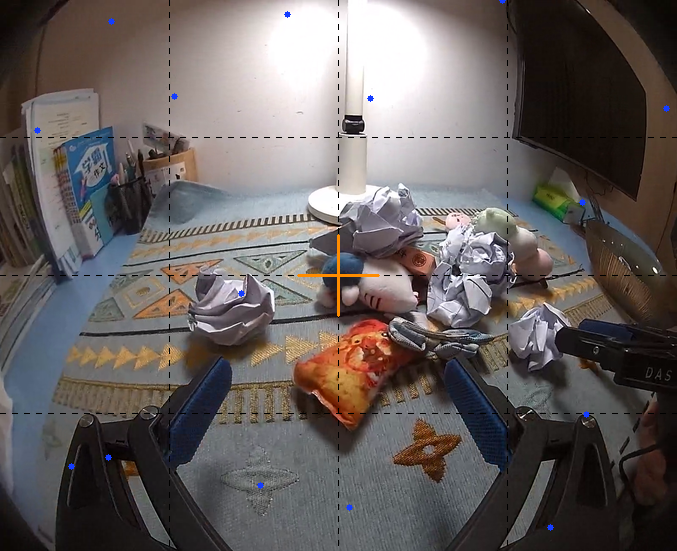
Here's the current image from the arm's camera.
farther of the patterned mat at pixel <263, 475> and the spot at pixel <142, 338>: The spot at pixel <142, 338>
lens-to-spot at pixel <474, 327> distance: 20.5 centimeters
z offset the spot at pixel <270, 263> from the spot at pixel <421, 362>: 10.0 centimeters
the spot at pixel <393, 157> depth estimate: 45.9 centimeters
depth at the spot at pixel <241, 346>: 18.6 centimeters
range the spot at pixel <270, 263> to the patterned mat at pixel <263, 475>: 21.1 centimeters
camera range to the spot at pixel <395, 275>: 20.3 centimeters
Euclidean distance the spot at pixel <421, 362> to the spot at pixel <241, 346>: 13.6 centimeters
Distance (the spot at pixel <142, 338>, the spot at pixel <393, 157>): 48.7 centimeters
